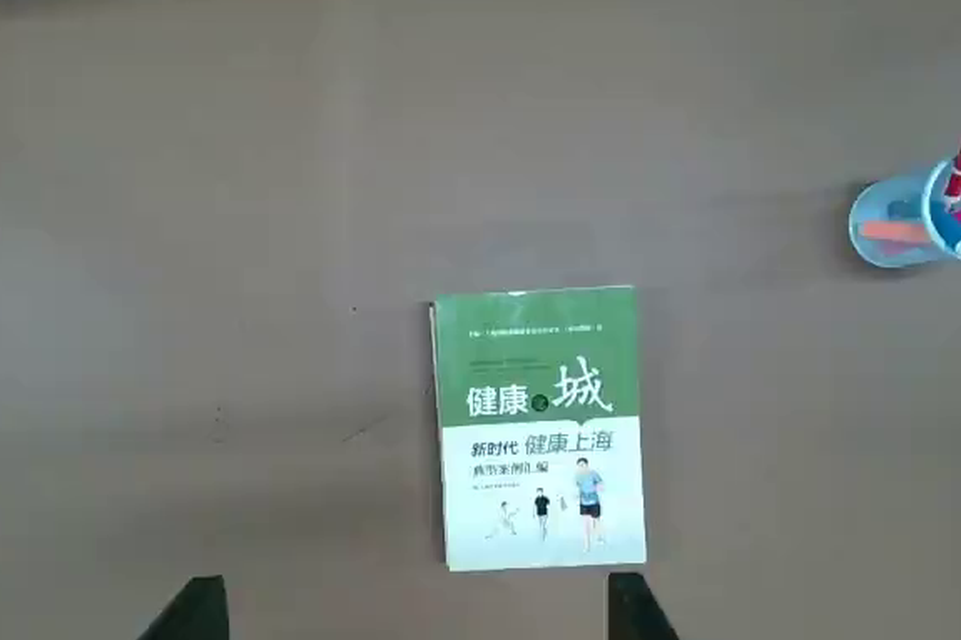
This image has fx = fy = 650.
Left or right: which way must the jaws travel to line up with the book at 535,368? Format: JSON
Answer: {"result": "right"}
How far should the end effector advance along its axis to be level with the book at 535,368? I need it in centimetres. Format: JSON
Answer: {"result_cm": 40.5}
